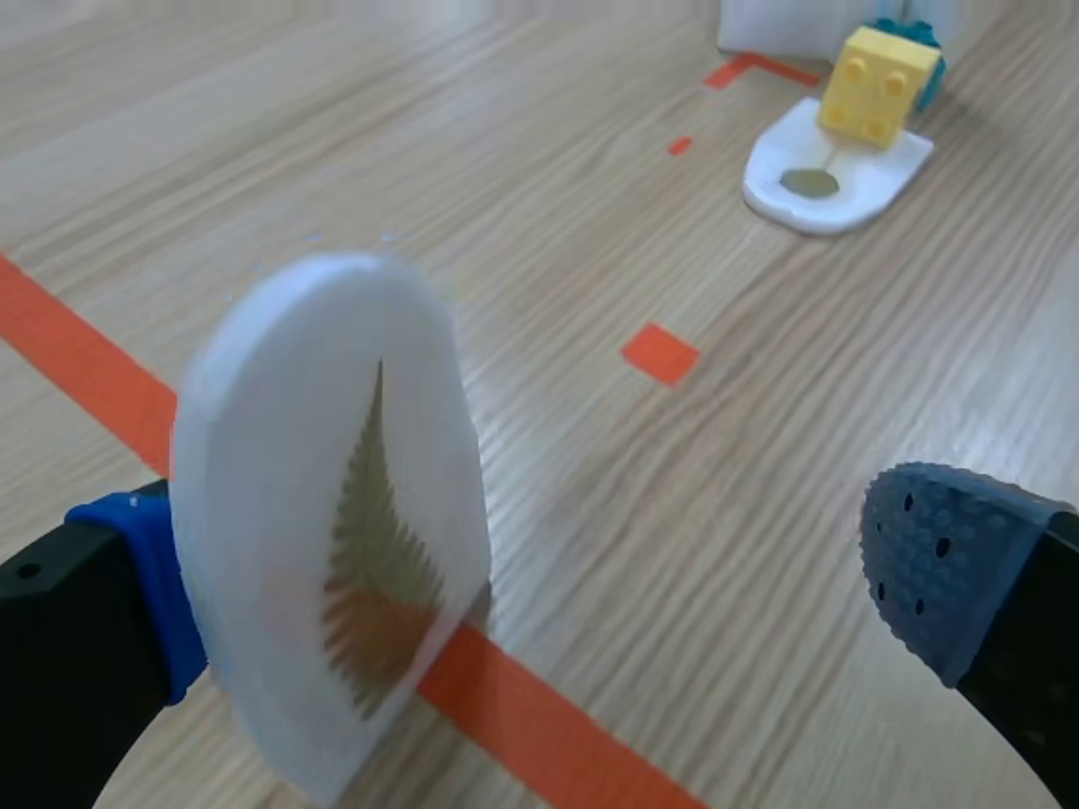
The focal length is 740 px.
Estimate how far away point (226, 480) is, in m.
0.092
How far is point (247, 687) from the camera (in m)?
0.103
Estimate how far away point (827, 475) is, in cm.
20.2
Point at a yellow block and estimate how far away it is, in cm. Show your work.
Location: (882, 74)
Edge pixels: (834, 69), (915, 102)
Size in pixels = √((915 - 834)² + (102 - 69)²) = 87 px
Actual size ≈ 3.2 cm
Depth = focal length × actual size / size in pixels = 740 × 3.2 / 87 = 27.2 cm
